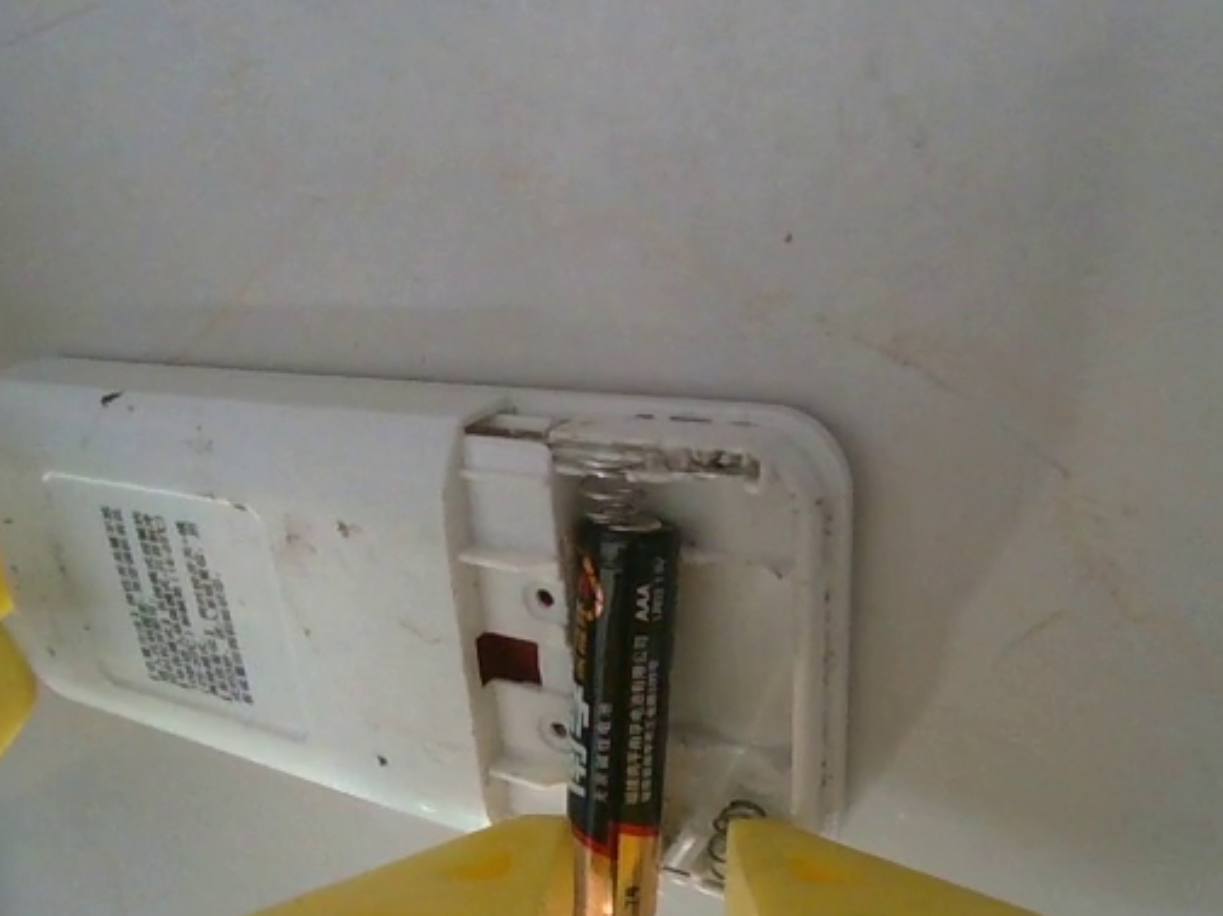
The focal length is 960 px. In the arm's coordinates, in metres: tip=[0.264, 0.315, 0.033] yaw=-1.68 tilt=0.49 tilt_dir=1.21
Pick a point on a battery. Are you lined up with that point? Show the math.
Battery: pixel (623, 563)
Going straight down, the gripper lands at: (666, 840)
Gap right in the image ~ -0.005 m
Gap up in the image ~ 0.030 m
Image right, in the arm's axes = (cos(yaw), sin(yaw)) = (cos(-1.68), sin(-1.68)) = (-0.109, -0.994)
Image up, in the arm's axes = (-sin(yaw), cos(yaw)) = (0.994, -0.109)
Move = gap right * image right + gap up * image up = -0.005 * (-0.109, -0.994) + 0.030 * (0.994, -0.109) = (0.030, 0.002) m
New position = tip + move = (0.264, 0.315) + (0.030, 0.002) = (0.294, 0.317) m
Distance to move = sqrt(0.030**2 + 0.002**2) = 0.030 m
Lined up (within 0.02 m)? 0.030 >= 0.02, so no
